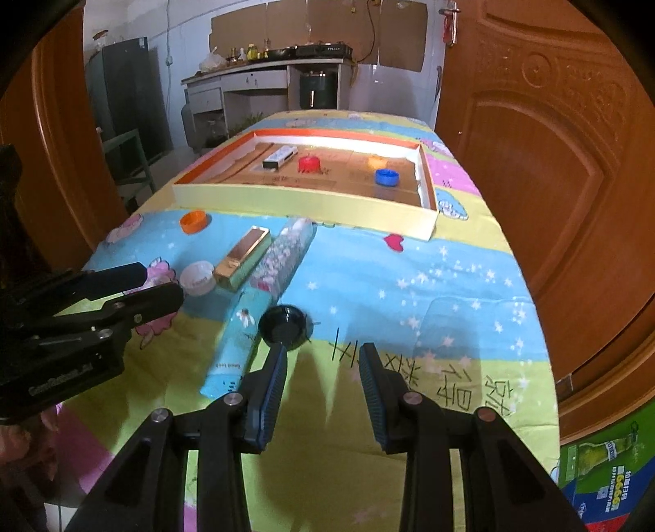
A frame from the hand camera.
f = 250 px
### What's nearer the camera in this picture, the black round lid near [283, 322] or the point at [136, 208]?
the black round lid near [283, 322]

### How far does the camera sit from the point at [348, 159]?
350 mm

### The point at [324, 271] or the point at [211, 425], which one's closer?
the point at [211, 425]

